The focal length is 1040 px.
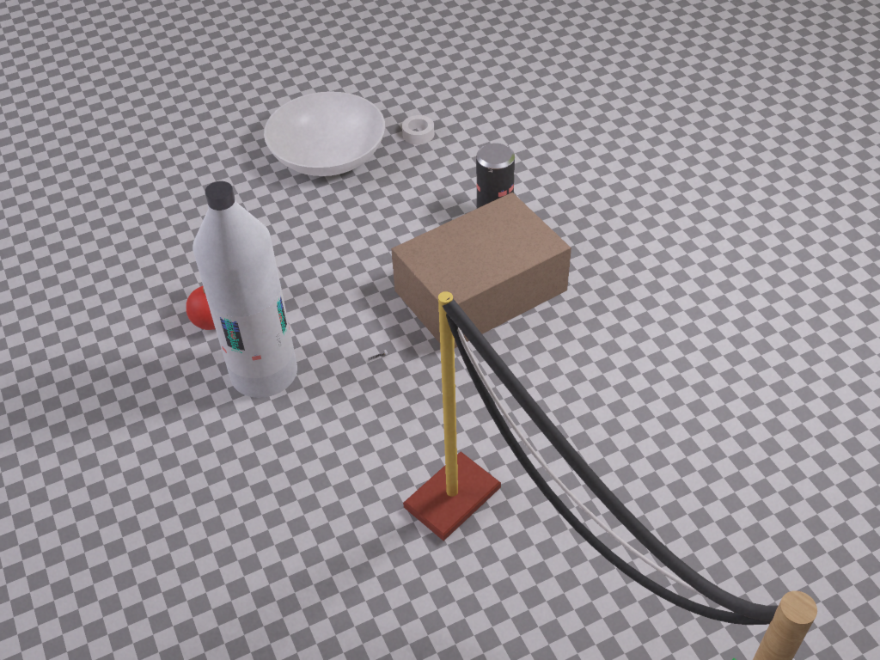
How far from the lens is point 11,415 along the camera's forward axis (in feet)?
4.319

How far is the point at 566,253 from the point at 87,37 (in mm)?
1042

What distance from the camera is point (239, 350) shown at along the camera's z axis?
125.4 cm

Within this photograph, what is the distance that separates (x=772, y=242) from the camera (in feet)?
4.862

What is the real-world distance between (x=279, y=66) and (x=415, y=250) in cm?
60.5

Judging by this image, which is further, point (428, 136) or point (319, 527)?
point (428, 136)

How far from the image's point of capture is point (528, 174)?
5.232 feet

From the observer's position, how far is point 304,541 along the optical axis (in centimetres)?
118.6

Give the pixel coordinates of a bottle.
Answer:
[244,296]

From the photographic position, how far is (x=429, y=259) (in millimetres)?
1360

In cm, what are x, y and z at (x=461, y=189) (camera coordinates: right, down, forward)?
(3.3, -21.3, 157.6)

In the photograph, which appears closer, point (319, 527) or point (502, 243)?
point (319, 527)

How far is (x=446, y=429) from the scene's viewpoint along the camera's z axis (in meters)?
1.104

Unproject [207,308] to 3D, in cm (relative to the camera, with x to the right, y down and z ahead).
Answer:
(-30.5, -2.9, 136.1)

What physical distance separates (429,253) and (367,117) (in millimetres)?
379

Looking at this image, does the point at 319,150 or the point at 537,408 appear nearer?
the point at 537,408

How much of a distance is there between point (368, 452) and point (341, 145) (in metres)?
0.588

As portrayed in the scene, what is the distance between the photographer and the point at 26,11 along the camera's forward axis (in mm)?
1937
